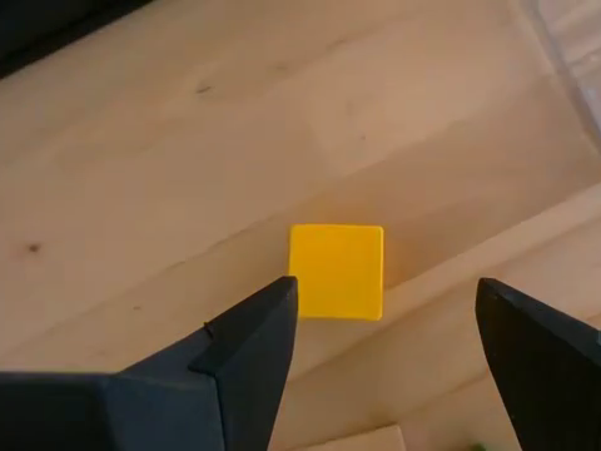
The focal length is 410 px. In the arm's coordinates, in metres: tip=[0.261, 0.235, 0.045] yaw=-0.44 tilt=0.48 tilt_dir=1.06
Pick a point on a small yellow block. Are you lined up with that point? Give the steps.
Small yellow block: pixel (336, 251)
Going straight down, the gripper lands at: (377, 296)
Error right in the picture ~ -0.014 m
Error up in the picture ~ 0.016 m
Picture right, in the arm's axes = (cos(yaw), sin(yaw)) = (cos(-0.44), sin(-0.44)) = (0.905, -0.426)
Picture up, in the arm's axes = (-sin(yaw), cos(yaw)) = (0.426, 0.905)
Move = error right * picture right + error up * picture up = -0.014 * (0.905, -0.426) + 0.016 * (0.426, 0.905) = (-0.006, 0.020) m
New position = tip + move = (0.261, 0.235) + (-0.006, 0.020) = (0.255, 0.255) m
Distance to move = sqrt((-0.006)**2 + 0.020**2) = 0.021 m
Lined up (within 0.02 m)? 0.021 >= 0.02, so no
